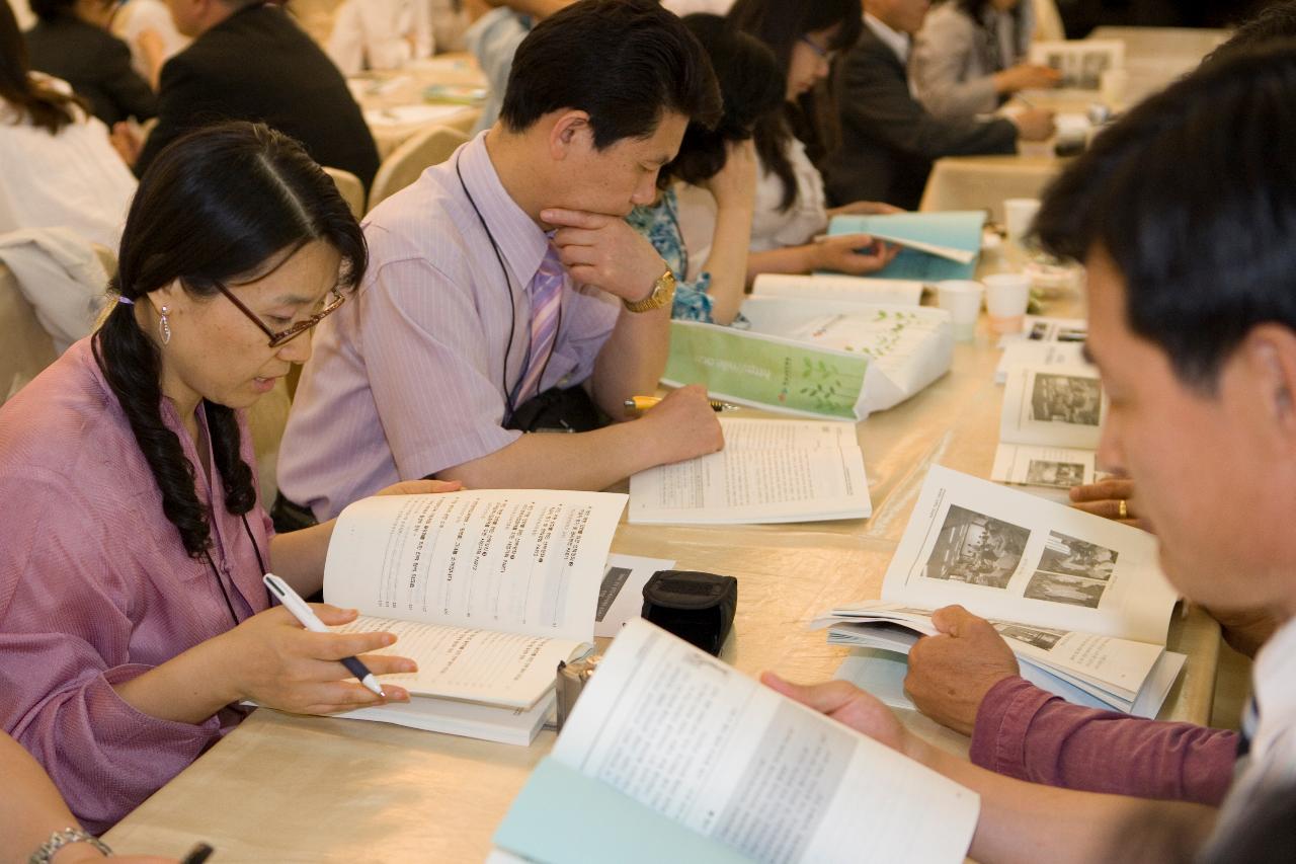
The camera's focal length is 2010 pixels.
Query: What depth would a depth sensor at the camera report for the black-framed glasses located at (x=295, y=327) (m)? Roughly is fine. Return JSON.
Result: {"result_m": 1.5}
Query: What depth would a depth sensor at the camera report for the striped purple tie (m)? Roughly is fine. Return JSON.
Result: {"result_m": 1.9}
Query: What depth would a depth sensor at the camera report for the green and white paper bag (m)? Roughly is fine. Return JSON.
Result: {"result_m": 2.0}
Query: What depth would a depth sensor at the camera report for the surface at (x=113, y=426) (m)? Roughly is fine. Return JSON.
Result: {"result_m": 1.5}
